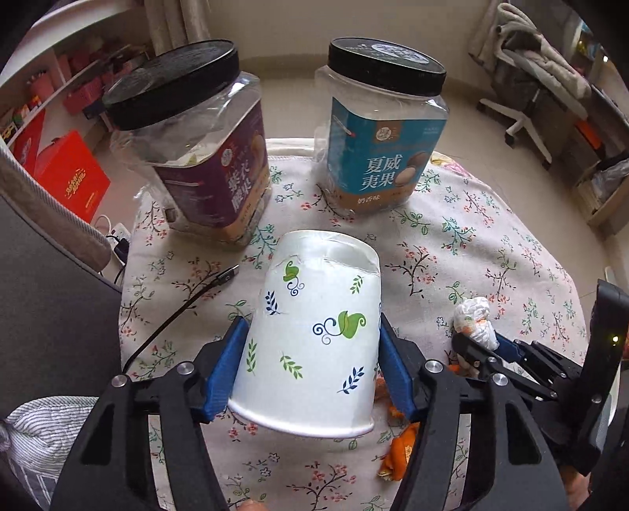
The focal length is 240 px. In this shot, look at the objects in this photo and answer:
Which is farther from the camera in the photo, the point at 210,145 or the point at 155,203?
the point at 155,203

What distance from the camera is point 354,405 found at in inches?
3.17

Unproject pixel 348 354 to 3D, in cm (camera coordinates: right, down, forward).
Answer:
(1.5, 3.7, 9.0)

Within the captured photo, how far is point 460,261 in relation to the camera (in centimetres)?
22.3

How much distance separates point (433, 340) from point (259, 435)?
6.72 inches

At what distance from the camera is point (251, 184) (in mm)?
196

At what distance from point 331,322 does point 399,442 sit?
14.1 centimetres

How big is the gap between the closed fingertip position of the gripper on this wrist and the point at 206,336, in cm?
11.1

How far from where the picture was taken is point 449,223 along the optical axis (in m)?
0.24

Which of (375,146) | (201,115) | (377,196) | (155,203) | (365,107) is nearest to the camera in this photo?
(201,115)

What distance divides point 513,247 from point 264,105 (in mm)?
982

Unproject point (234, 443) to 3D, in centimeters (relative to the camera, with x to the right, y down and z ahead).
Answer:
(-6.2, 15.1, 15.1)

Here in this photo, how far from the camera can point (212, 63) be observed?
0.09 metres

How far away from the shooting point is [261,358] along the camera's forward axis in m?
0.09

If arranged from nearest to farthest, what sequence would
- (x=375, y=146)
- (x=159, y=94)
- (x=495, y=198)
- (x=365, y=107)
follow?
(x=159, y=94), (x=365, y=107), (x=375, y=146), (x=495, y=198)

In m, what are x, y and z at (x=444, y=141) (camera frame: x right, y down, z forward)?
(0.532, -0.470, 0.766)

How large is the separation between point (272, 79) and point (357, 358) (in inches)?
51.82

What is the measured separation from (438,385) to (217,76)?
0.564 feet

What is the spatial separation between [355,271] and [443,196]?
22.7 centimetres

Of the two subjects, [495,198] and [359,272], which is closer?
[359,272]

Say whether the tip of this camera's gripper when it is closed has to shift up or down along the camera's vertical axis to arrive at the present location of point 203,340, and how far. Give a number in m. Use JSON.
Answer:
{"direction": "down", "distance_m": 0.035}

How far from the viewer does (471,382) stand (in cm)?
6.7

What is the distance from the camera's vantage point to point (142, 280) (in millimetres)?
207

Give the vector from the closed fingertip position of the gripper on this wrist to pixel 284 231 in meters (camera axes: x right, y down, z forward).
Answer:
(-0.024, -0.063, 0.100)

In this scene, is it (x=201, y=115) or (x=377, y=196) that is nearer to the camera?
(x=201, y=115)

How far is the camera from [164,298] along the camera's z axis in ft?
0.65

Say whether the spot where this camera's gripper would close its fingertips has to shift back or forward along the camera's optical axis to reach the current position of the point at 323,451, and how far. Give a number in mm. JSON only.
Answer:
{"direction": "forward", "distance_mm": 19}
